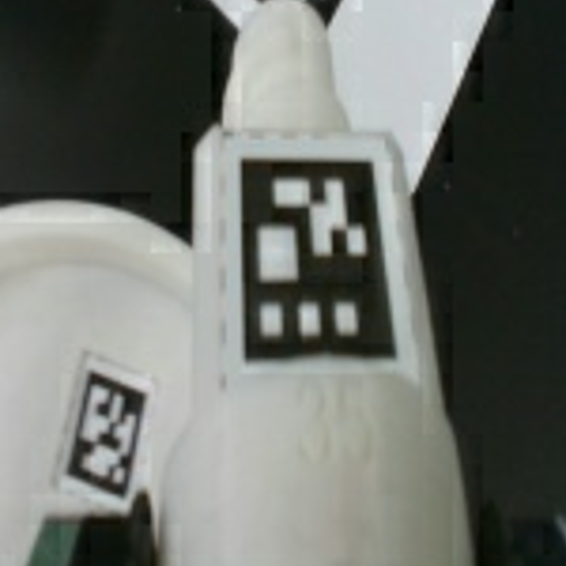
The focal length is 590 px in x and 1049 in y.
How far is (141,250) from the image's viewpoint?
0.639 feet

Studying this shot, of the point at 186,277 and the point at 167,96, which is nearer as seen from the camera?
the point at 186,277

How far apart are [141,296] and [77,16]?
0.078m

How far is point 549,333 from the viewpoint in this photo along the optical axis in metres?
0.210

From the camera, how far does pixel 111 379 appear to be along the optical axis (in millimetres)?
196

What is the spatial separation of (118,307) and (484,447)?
125mm

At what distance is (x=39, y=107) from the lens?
0.735 feet

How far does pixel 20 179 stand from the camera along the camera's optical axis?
216mm

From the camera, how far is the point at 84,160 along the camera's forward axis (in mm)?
219

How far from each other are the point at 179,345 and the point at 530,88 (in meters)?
0.148

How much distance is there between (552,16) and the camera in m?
0.246

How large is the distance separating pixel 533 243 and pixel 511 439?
0.045m

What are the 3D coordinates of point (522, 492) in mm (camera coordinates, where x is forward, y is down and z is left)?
(196, 38, -78)

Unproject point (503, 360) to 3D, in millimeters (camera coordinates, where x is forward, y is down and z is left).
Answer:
(207, 15, -76)

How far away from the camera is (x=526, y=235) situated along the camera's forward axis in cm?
21.9

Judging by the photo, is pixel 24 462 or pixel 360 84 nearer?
pixel 24 462

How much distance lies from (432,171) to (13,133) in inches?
6.17

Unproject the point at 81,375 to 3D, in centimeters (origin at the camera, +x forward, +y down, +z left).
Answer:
(19.6, 1.7, 6.6)

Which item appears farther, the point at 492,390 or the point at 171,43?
the point at 171,43

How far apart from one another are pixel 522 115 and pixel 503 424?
0.241ft

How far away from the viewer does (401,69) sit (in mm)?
235
